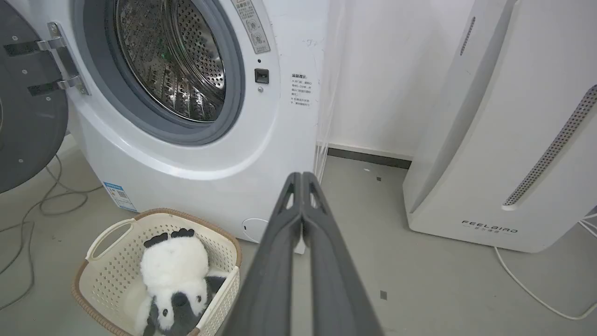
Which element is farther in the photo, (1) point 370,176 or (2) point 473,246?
(1) point 370,176

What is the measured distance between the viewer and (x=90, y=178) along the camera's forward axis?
86.4 centimetres

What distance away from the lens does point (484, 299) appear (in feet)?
1.814

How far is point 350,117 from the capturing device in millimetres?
900

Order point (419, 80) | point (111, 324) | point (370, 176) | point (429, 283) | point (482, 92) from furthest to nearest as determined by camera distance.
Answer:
point (370, 176)
point (419, 80)
point (429, 283)
point (482, 92)
point (111, 324)

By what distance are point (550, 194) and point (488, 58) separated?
362 millimetres

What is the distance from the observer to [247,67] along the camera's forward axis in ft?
1.191

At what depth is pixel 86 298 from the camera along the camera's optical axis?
0.402m

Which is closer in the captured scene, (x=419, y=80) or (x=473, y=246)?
(x=473, y=246)

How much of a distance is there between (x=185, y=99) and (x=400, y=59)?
0.666 m

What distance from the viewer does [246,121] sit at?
42.5cm

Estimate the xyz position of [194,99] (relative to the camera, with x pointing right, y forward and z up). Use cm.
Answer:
(-27.7, 61.7, 17.8)

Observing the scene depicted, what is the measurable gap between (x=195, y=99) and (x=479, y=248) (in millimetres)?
928

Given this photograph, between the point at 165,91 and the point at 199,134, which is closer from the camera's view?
the point at 199,134

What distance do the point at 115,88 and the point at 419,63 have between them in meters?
0.827

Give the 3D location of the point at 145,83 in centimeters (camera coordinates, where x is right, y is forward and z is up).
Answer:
(-37.1, 55.6, 20.1)

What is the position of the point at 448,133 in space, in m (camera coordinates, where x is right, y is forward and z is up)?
(0.354, 0.529, 0.075)

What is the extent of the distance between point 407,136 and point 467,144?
1.319 ft

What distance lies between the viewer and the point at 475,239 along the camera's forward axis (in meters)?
0.658

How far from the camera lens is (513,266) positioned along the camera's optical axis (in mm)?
624

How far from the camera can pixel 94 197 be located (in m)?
0.789

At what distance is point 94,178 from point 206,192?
64.8 centimetres

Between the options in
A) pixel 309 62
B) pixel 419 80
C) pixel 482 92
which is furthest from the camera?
pixel 419 80
